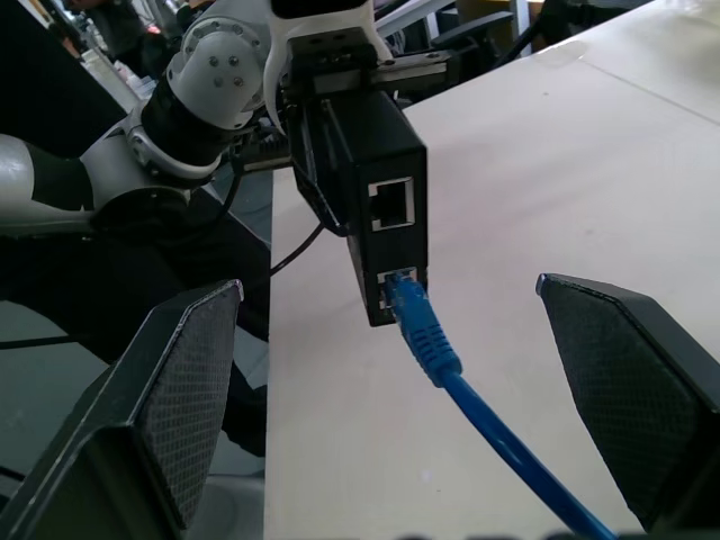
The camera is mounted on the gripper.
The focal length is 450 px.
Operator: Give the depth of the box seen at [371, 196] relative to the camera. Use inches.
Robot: 4.8 in
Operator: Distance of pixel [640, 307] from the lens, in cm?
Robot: 7.3 cm
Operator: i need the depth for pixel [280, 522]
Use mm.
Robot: 237 mm
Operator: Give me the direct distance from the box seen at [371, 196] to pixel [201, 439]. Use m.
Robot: 0.075 m
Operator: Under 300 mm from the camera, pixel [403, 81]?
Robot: yes
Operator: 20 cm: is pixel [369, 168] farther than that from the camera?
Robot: no
